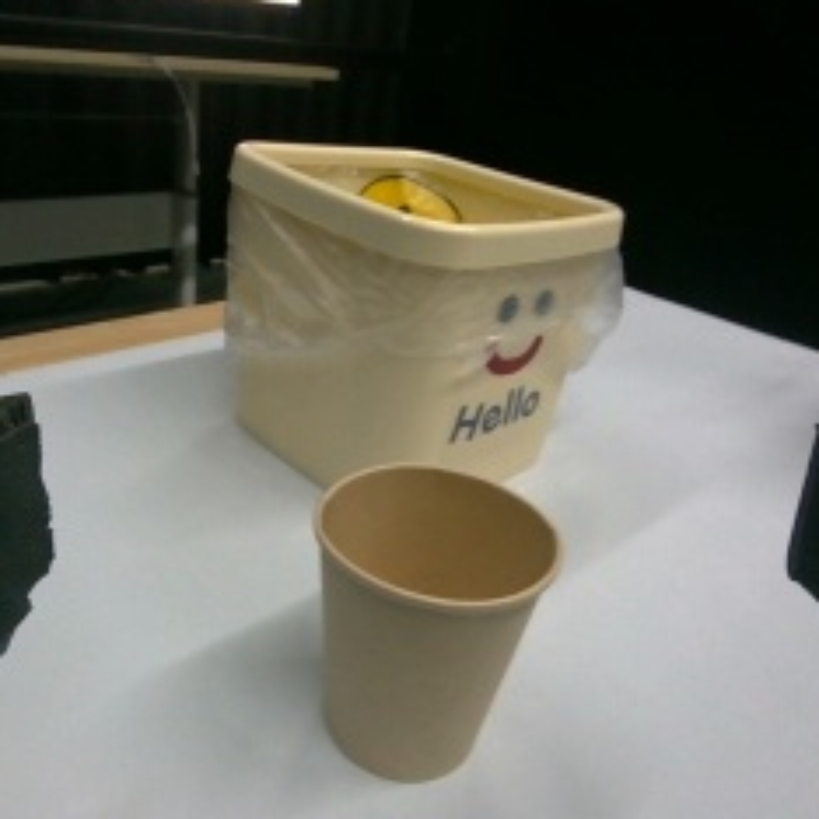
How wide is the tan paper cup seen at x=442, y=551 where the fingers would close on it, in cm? 5.9 cm
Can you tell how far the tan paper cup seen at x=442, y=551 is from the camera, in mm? 271 mm
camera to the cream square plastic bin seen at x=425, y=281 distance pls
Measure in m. 0.312 m
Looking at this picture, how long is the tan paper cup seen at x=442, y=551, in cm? 9.8 cm
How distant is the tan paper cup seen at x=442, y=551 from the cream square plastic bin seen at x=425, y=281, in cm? 11.0 cm
